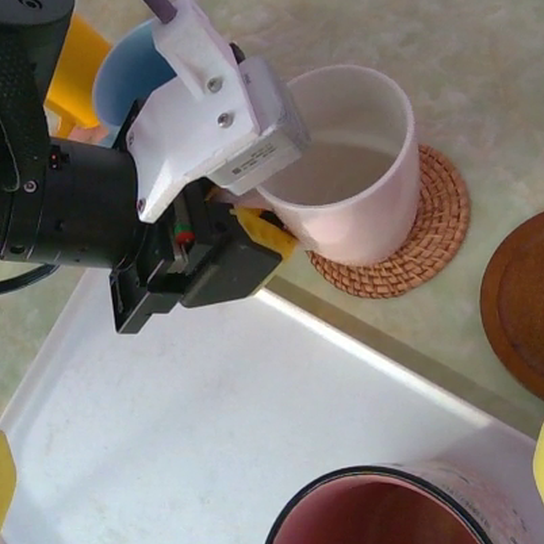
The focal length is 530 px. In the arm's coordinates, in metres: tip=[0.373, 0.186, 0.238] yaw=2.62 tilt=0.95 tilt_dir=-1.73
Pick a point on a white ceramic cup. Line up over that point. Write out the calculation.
White ceramic cup: pixel (357, 223)
Where the gripper would land: (422, 463)
Error right in the image ≈ -0.017 m
Error up in the image ≈ 0.107 m
Image right, in the arm's axes = (cos(yaw), sin(yaw)) = (cos(2.62), sin(2.62)) = (-0.867, 0.498)
Image up, in the arm's axes = (-sin(yaw), cos(yaw)) = (-0.498, -0.867)
Move = error right * image right + error up * image up = -0.017 * (-0.867, 0.498) + 0.107 * (-0.498, -0.867) = (-0.039, -0.101) m
Goal = tip + move = (0.373, 0.186) + (-0.039, -0.101) = (0.334, 0.085) m
Length of the move = sqrt((-0.039)^2 + (-0.101)^2) = 0.108 m
Already lined up (within 0.02 m)? 0.108 >= 0.02, so no
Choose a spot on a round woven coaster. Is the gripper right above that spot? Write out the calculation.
Round woven coaster: pixel (436, 240)
Where the gripper would land: (422, 463)
Error right in the image ≈ 0.007 m
Error up in the image ≈ 0.125 m
Image right, in the arm's axes = (cos(yaw), sin(yaw)) = (cos(2.62), sin(2.62)) = (-0.867, 0.498)
Image up, in the arm's axes = (-sin(yaw), cos(yaw)) = (-0.498, -0.867)
Move = error right * image right + error up * image up = 0.007 * (-0.867, 0.498) + 0.125 * (-0.498, -0.867) = (-0.068, -0.105) m
Goal = tip + move = (0.373, 0.186) + (-0.068, -0.105) = (0.305, 0.081) m
Length of the move = sqrt((-0.068)^2 + (-0.105)^2) = 0.125 m
Lined up (within 0.02 m)? 0.125 >= 0.02, so no
